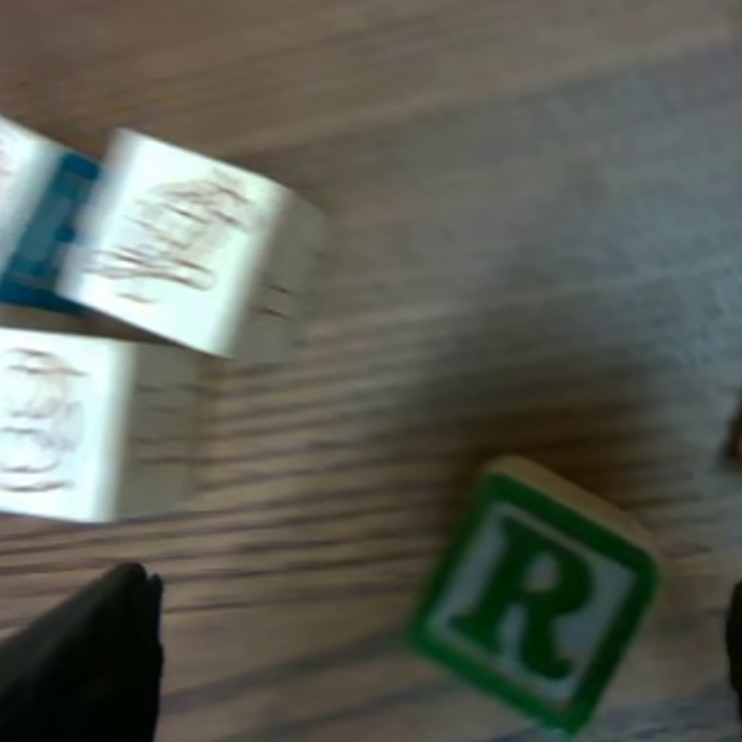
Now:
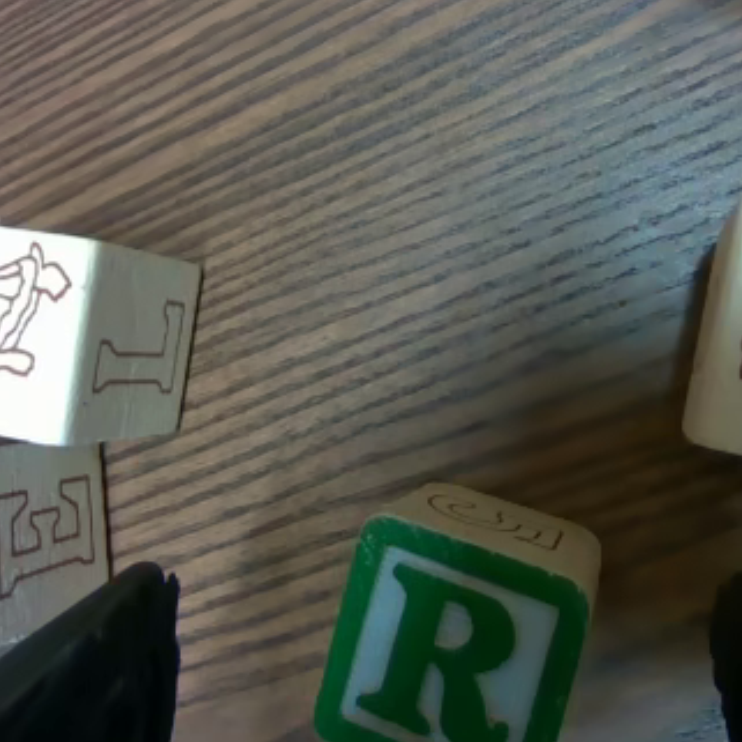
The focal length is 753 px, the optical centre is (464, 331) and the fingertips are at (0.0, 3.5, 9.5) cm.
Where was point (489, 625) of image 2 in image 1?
[572, 577]
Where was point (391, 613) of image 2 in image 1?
[491, 553]
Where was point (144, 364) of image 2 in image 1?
[283, 299]
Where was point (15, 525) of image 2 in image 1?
[145, 417]
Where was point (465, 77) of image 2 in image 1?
[609, 112]
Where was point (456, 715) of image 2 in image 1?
[530, 645]
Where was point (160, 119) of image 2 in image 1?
[327, 90]
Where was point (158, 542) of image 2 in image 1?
[247, 458]
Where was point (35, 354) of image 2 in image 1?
[217, 275]
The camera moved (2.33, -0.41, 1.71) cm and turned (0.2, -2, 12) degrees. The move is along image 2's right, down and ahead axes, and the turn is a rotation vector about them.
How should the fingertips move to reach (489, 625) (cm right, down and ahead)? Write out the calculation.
Match in image 1: (572, 577)
Lens distortion: small
Corrected for the turn = (572, 577) rotated by (-0.2, 2, -12) degrees = (649, 551)
Shift in x = 649 - 489 = 160 px
Pixels from centre = 649 - 464 = 185 px
Depth = (focal length * move right - pixels from centre * move ahead) / shift = (753 * 2.33 - 185 * 1.71) / 160 = (1754.49 - 316.35) / 160 = 1438.14 / 160 = 9.0 cm
Right of the camera = (x - centre x) * depth / focal length = (489 - 464) * 9.0 / 753 = 0.3 cm
Down from the camera = (y - centre y) * depth / focal length = (625 - 331) * 9.0 / 753 = 3.5 cm
Offset = (right, down, depth) - fingertips = (0.3, 3.5, 9.0) - (0.0, 3.5, 9.5) = (0.3, 0.0, -0.5) cm
If I closed now, would that point be between the fingertips? yes
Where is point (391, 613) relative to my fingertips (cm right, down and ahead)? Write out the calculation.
Match in image 1: (491, 553)
Lens distortion: small
Corrected for the turn = (491, 553) rotated by (-0.2, 2, -12) degrees = (563, 543)
Shift in x = 563 - 391 = 172 px
Pixels from centre = 563 - 464 = 99 px
Depth = (focal length * move right - pixels from centre * move ahead) / shift = (753 * 2.33 - 99 * 1.71) / 172 = (1754.49 - 169.29) / 172 = 1585.2 / 172 = 9.2 cm
Right of the camera = (x - centre x) * depth / focal length = (391 - 464) * 9.2 / 753 = -0.9 cm
Down from the camera = (y - centre y) * depth / focal length = (613 - 331) * 9.2 / 753 = 3.4 cm
Offset = (right, down, depth) - fingertips = (-0.9, 3.4, 9.2) - (0.0, 3.5, 9.5) = (-0.9, -0.1, -0.3) cm
If I closed now, would that point be between the fingertips? yes
